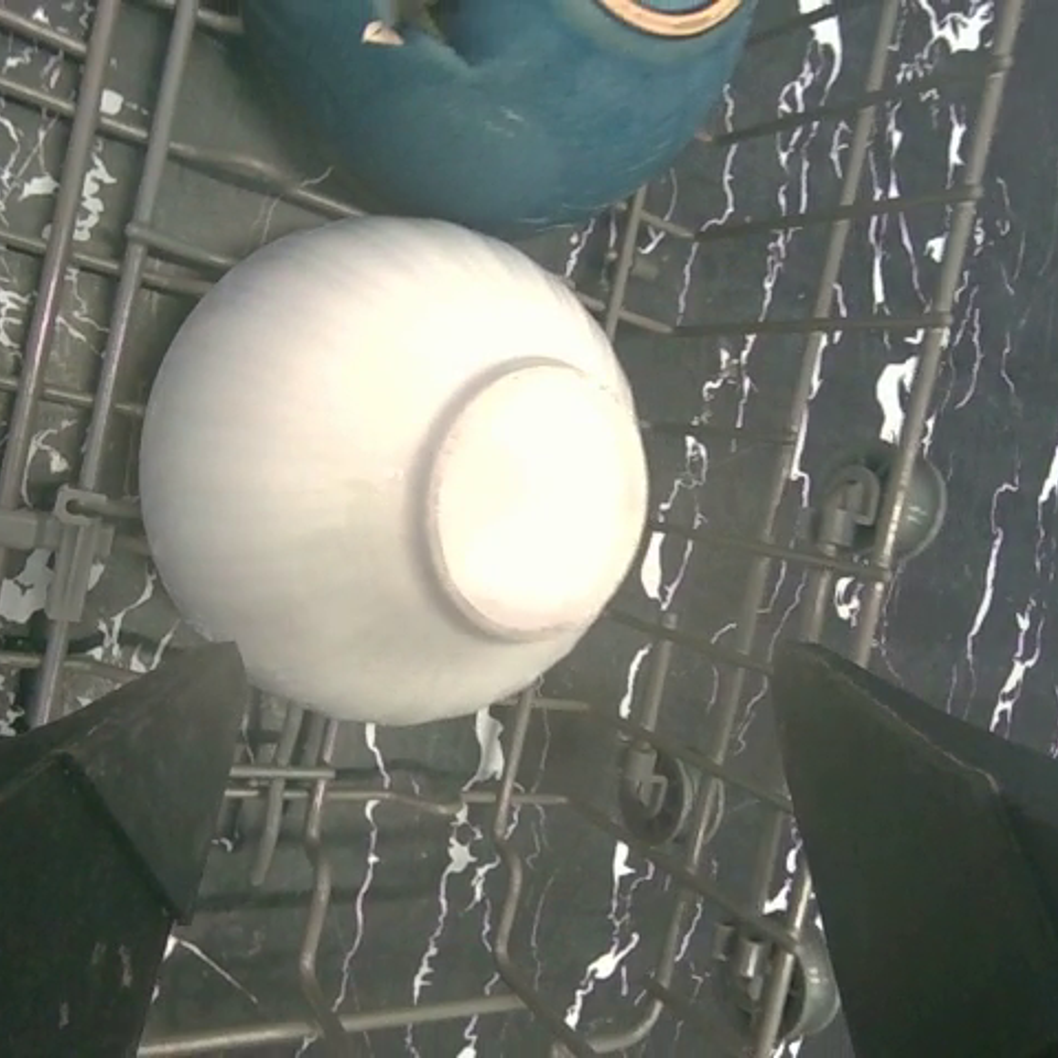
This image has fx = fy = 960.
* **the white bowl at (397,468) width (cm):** 10
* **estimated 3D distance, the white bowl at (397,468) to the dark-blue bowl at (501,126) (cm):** 8
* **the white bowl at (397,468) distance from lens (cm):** 17
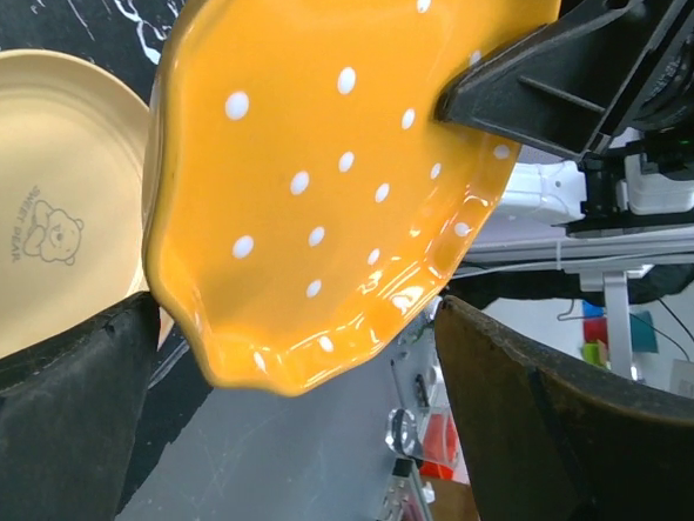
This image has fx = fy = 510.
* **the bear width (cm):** 3
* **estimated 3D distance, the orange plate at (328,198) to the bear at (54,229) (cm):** 21
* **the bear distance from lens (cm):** 30
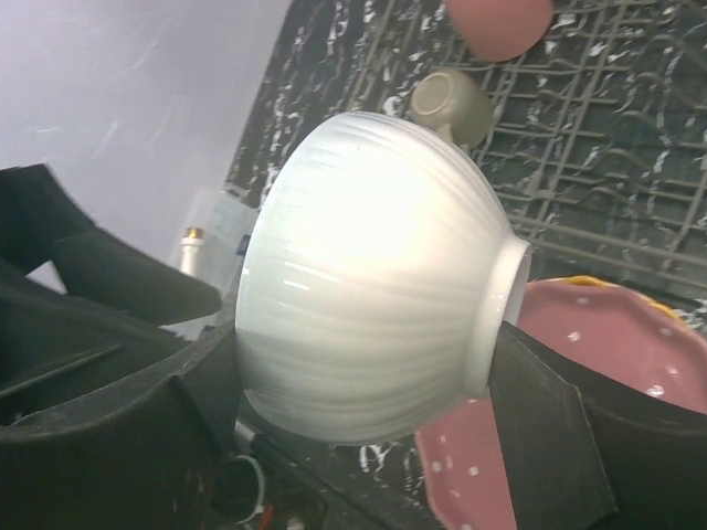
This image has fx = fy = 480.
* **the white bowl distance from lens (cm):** 12
